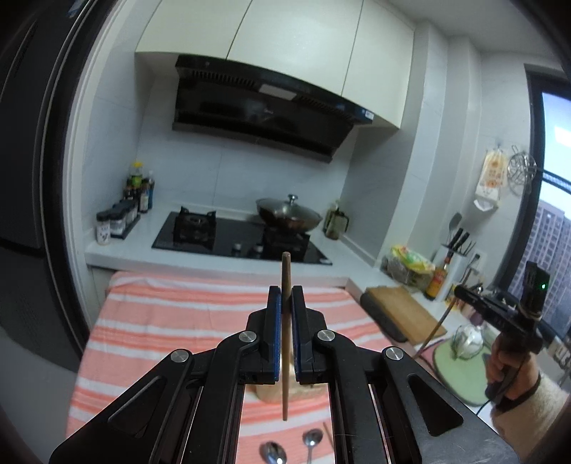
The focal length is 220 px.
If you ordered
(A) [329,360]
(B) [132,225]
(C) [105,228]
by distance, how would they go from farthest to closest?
(B) [132,225]
(C) [105,228]
(A) [329,360]

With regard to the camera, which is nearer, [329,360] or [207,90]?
[329,360]

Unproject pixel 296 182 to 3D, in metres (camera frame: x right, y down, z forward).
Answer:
(0.079, -0.323, 1.297)

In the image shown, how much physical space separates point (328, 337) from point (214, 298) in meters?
0.63

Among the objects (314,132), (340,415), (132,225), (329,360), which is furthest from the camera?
(314,132)

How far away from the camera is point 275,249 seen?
3.209ft

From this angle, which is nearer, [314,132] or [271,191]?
[314,132]

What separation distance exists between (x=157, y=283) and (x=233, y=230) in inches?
20.49

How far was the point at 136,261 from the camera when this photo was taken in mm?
595

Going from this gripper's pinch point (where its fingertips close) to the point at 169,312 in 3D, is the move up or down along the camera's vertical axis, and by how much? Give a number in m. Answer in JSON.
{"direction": "down", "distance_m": 0.175}

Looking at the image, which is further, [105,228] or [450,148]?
[450,148]

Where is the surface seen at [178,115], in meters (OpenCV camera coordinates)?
(-0.503, -0.576, 0.853)

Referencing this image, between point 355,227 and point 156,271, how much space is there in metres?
1.05

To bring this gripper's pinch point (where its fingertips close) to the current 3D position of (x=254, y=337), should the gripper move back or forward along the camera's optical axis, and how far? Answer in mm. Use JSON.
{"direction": "back", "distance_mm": 56}

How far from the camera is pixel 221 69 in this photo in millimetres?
629

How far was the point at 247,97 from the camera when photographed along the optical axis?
33.31 inches

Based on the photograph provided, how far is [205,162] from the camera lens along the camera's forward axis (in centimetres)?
109.1

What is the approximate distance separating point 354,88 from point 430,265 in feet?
2.90

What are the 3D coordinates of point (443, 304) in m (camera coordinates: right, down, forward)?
(0.774, 0.331, 0.824)

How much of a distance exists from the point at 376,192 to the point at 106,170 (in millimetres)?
1278

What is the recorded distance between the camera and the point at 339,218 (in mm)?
1313

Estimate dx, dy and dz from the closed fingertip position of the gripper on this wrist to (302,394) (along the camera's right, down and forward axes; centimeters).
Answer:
(4.0, 29.1, 23.7)

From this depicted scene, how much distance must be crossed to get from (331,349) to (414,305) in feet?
2.83

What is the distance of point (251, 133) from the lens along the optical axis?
1.01m

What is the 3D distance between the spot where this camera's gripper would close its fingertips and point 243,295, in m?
0.59

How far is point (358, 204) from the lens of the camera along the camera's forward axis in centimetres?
124.0

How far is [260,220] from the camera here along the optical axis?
50.81 inches
